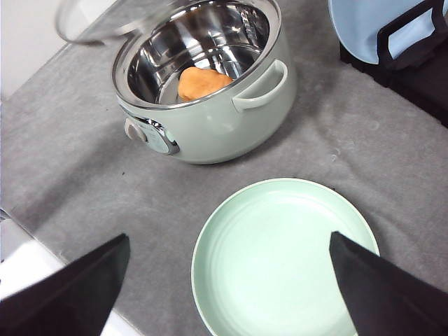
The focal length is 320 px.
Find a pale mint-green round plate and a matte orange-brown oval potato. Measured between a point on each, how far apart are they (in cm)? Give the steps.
Pale mint-green round plate: at (263, 280), depth ≈ 35.0 cm
Matte orange-brown oval potato: at (198, 83), depth ≈ 42.7 cm
Gap in the image plane ≈ 25.1 cm
Depth gap = 42.7 - 35.0 = 7.7 cm
Distance = √(gap in the image plane² + depth gap²) = √(25.1² + 7.7²) = 26.3 cm
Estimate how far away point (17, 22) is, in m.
1.267
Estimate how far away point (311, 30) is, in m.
0.565
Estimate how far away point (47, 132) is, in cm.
64.6
